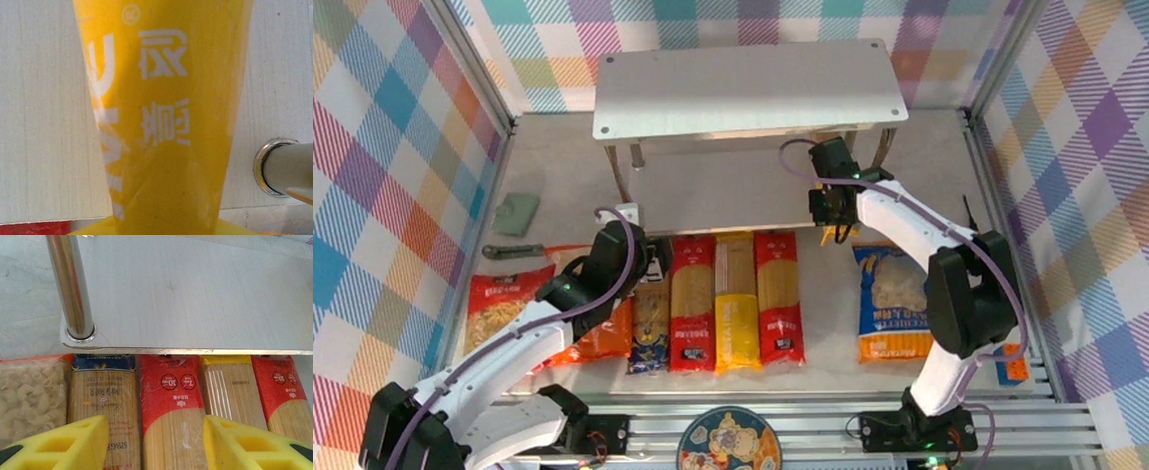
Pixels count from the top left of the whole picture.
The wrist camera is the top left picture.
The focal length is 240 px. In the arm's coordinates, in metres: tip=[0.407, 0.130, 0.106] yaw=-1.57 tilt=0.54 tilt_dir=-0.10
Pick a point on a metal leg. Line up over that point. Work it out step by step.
Metal leg: pixel (309, 170)
Going straight down, the gripper lands at: (161, 224)
Offset right in the picture: about 0.057 m
Offset up in the picture: about 0.021 m
Picture right, in the arm's axes = (cos(yaw), sin(yaw)) = (cos(-1.57), sin(-1.57)) = (0.001, -1.000)
Picture up, in the arm's axes = (-sin(yaw), cos(yaw)) = (1.000, 0.001)
Move = offset right * picture right + offset up * picture up = 0.057 * (0.001, -1.000) + 0.021 * (1.000, 0.001) = (0.021, -0.057) m
Target = tip + move = (0.407, 0.130) + (0.021, -0.057) = (0.428, 0.073) m
Length of the move = sqrt(0.021^2 + (-0.057)^2) = 0.061 m
Lined up before the move (within 0.02 m)? 0.061 >= 0.02, so no
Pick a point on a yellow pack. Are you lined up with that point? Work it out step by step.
Yellow pack: pixel (160, 112)
Going straight down, the gripper lands at: (161, 224)
Offset right in the picture: about -0.003 m
Offset up in the picture: about 0.037 m
Picture right, in the arm's axes = (cos(yaw), sin(yaw)) = (cos(-1.57), sin(-1.57)) = (0.001, -1.000)
Picture up, in the arm's axes = (-sin(yaw), cos(yaw)) = (1.000, 0.001)
Move = offset right * picture right + offset up * picture up = -0.003 * (0.001, -1.000) + 0.037 * (1.000, 0.001) = (0.037, 0.003) m
Target = tip + move = (0.407, 0.130) + (0.037, 0.003) = (0.444, 0.133) m
Length of the move = sqrt(0.037^2 + 0.003^2) = 0.037 m
Lined up (within 0.02 m)? 0.037 >= 0.02, so no
